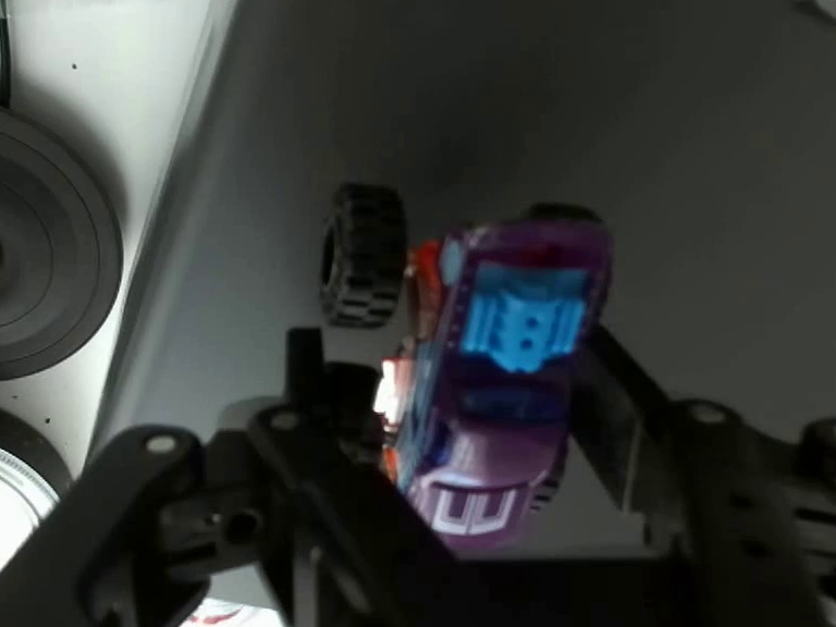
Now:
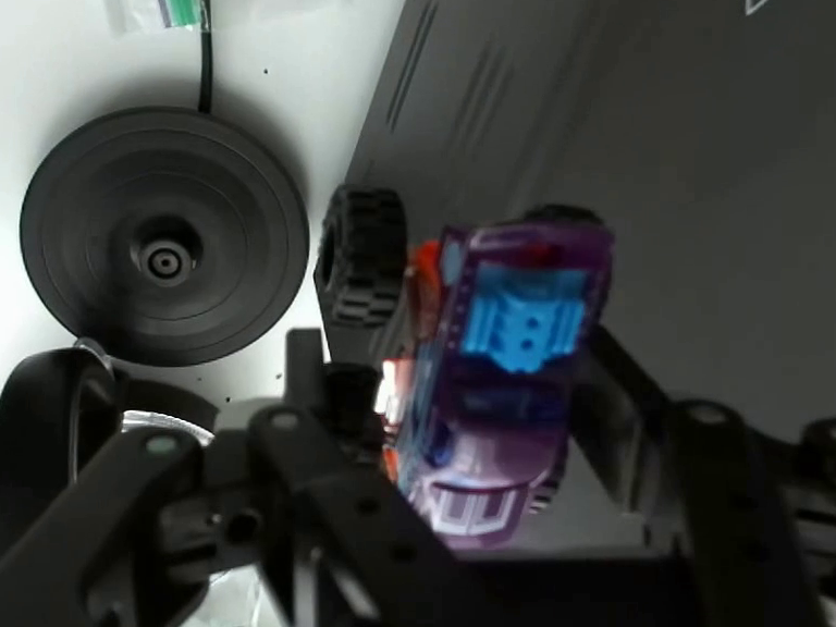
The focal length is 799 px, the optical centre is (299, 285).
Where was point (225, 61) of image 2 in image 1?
[26, 52]
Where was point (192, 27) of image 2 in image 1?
out of view
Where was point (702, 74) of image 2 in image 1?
[383, 57]
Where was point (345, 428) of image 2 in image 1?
on the gripper
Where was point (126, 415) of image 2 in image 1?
out of view
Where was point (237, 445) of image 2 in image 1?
on the gripper
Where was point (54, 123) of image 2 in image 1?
out of view
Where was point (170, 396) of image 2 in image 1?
out of view
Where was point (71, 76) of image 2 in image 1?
out of view
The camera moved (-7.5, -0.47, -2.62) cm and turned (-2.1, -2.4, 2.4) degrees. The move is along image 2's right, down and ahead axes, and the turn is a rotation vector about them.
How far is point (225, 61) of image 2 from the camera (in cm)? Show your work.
In image 1: (26, 52)
Lens distortion: small
With the camera's turn undone = (26, 52) rotated by (2.1, 2.4, -2.4) degrees = (50, 34)
Disparity in x = 50 − 225 = -175 px
Pixels from centre = 50 − 299 = -249 px
Depth = (focal length × move right − pixels from centre × move ahead) ÷ disparity = (799 × (-7.5) − (-249) × (-2.62)) ÷ (-175) = (-5992.5 − 652.38) ÷ (-175) = -6644.88 ÷ (-175) = 38.0 cm
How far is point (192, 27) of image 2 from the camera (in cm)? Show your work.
In image 1: out of view, so can't triangulate
Depth ≈ 37.0 cm
